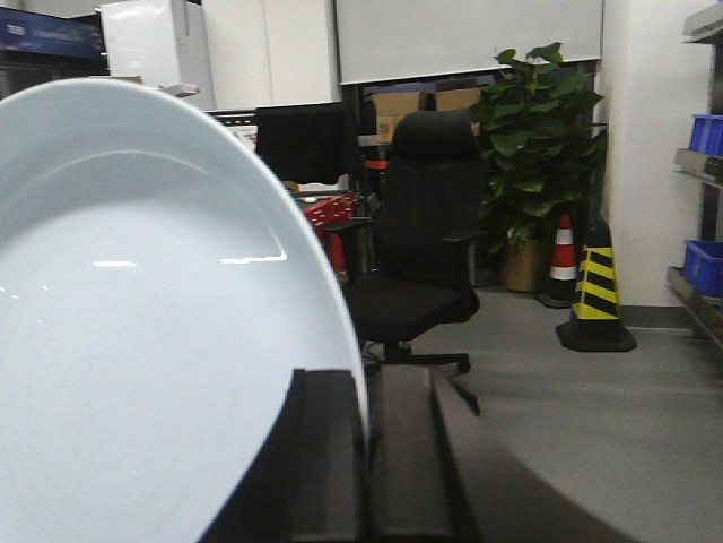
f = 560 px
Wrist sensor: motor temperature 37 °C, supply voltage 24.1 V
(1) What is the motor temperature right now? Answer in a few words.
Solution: 37 °C
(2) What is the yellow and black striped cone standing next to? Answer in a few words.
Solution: a red and white traffic cone
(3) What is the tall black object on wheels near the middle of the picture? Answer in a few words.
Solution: an office chair
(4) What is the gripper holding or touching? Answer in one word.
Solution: Plate
(5) Report the depth value at the plate @ (148, 341). Write numbers in words.
Solution: six inches
